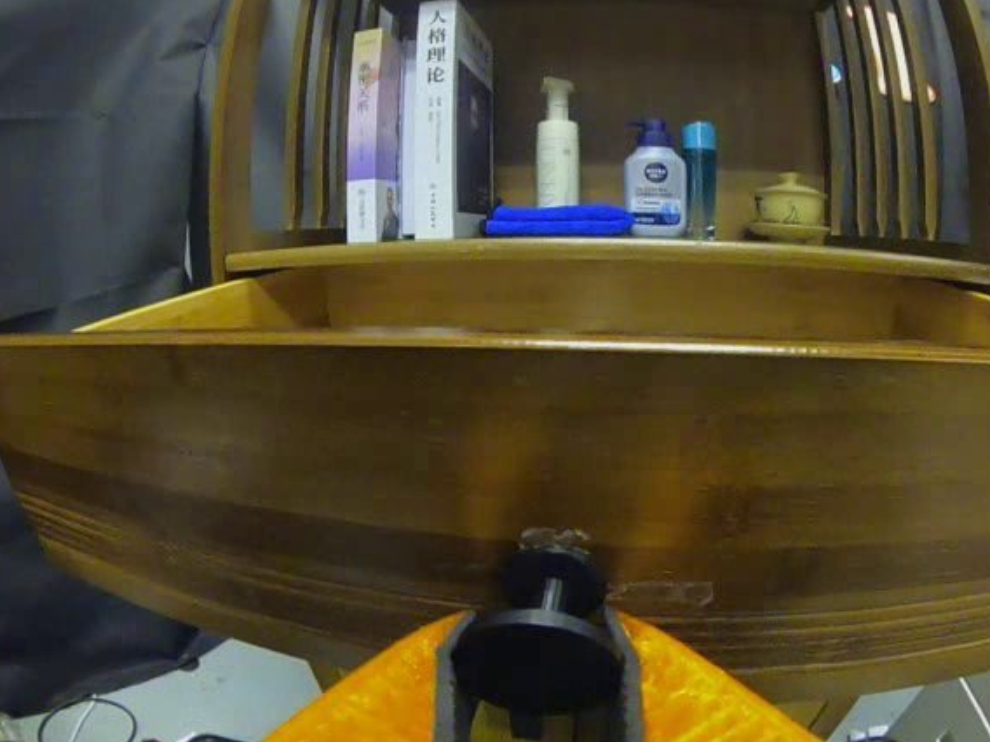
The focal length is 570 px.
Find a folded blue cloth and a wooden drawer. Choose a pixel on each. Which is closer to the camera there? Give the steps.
Folded blue cloth: at (558, 216), depth ≈ 49.3 cm
Wooden drawer: at (610, 460), depth ≈ 13.2 cm
Comparison: 13.2 < 49.3
Closer to the camera: wooden drawer
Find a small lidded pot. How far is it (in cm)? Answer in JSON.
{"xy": [788, 208], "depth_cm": 50.9}
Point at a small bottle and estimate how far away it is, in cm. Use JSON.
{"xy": [654, 182], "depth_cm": 51.2}
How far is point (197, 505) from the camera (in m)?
0.156
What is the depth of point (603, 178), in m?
0.626
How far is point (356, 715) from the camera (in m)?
0.086
